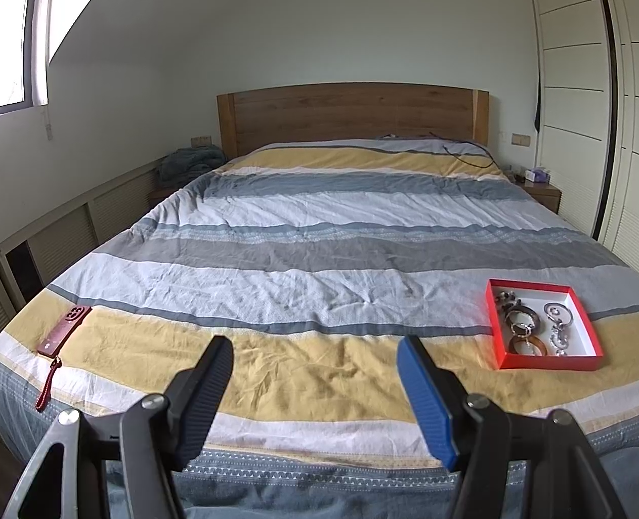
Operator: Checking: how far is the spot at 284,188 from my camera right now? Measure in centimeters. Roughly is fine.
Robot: ~131 cm
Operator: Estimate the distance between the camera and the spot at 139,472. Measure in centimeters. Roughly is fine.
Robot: ~5 cm
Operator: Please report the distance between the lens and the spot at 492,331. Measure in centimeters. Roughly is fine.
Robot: ~48 cm
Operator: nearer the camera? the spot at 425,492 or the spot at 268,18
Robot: the spot at 425,492
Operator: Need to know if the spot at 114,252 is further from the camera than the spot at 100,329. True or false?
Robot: true
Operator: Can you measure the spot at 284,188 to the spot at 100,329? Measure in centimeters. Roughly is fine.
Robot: ~97 cm
